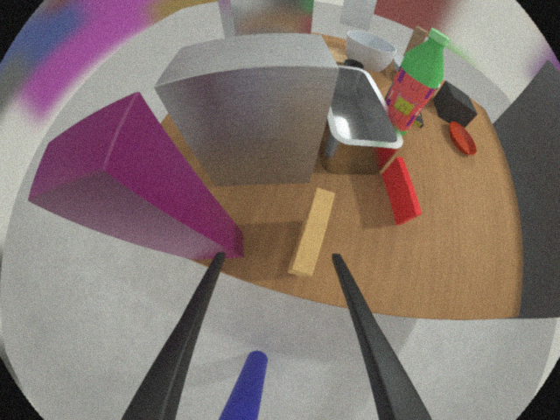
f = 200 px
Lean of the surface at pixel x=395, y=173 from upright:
0 degrees
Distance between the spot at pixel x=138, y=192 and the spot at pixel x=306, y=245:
11.5 cm
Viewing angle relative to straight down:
19 degrees
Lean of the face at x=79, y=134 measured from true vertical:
90 degrees
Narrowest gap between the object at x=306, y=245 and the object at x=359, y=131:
8.1 cm
